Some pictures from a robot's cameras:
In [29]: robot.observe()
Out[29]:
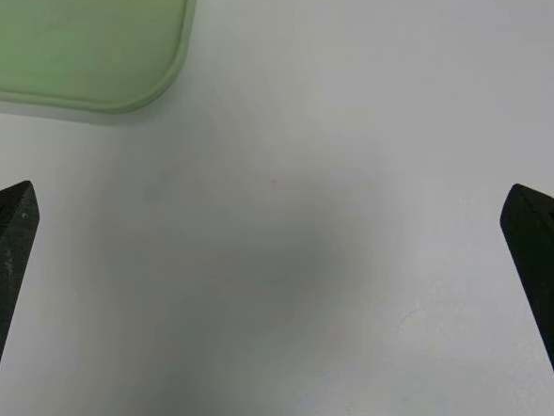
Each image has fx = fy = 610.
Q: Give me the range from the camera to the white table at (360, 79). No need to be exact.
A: 0.28 m
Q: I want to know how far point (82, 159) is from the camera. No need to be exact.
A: 0.27 m
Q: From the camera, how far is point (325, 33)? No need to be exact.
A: 0.28 m
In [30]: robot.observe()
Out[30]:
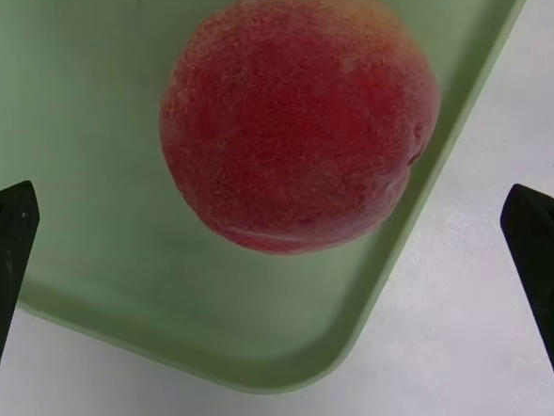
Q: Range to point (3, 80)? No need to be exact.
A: 0.20 m
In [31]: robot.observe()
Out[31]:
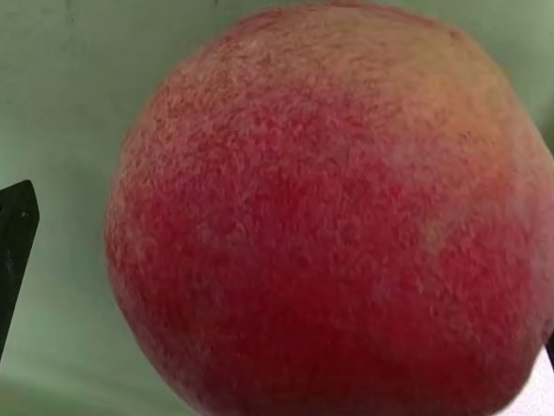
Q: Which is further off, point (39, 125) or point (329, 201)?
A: point (39, 125)
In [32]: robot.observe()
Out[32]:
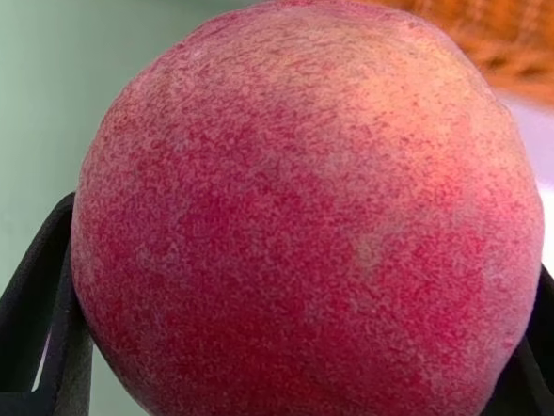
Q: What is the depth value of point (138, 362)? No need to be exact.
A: 0.08 m
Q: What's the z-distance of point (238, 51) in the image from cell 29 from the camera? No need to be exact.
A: 0.28 m
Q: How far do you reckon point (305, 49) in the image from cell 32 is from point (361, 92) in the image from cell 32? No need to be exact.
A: 0.01 m
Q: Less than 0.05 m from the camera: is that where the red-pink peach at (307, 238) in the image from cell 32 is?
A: no
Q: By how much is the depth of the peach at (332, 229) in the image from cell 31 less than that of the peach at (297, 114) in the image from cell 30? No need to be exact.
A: 0.06 m
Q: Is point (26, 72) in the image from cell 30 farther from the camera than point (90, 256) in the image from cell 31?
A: yes
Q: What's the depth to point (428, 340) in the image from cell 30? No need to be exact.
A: 0.23 m
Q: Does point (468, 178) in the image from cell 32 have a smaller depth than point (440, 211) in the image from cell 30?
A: yes
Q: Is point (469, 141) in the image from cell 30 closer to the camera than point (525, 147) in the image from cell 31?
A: no
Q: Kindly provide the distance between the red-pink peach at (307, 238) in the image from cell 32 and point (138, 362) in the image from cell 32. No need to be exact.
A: 0.03 m
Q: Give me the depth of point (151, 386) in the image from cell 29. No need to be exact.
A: 0.25 m
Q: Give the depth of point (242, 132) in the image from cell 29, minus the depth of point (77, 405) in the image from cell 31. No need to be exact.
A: 0.10 m
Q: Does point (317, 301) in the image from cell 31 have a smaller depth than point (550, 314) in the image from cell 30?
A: yes
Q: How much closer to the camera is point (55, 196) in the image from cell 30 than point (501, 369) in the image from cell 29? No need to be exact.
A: 0.04 m
